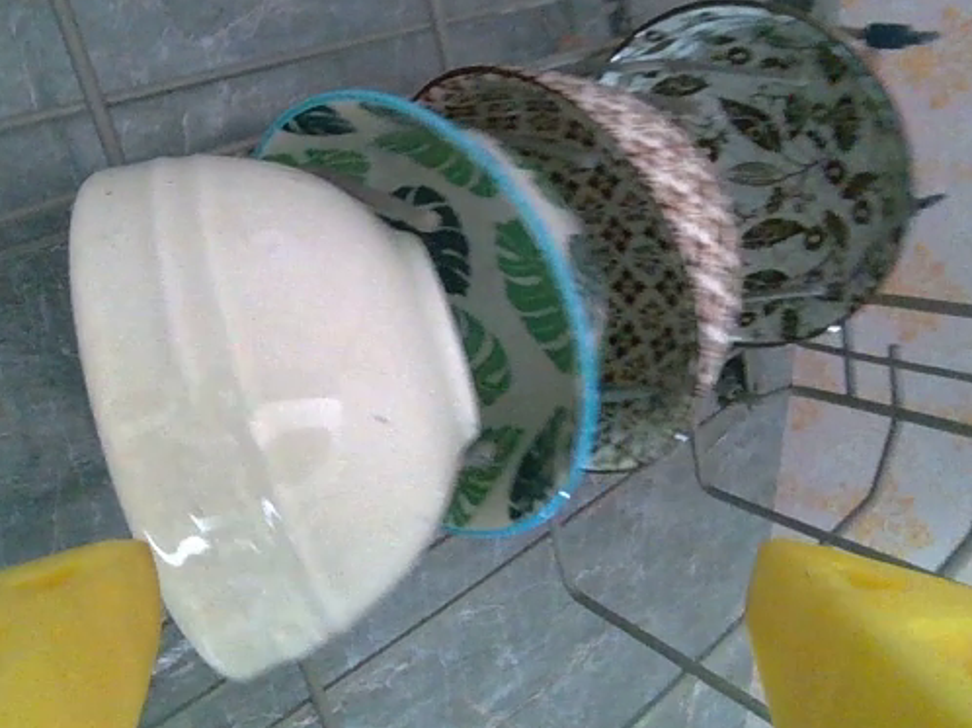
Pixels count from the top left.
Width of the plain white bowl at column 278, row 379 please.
6.9 cm
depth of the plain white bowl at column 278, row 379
12.8 cm
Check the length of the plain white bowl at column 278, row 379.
9.8 cm
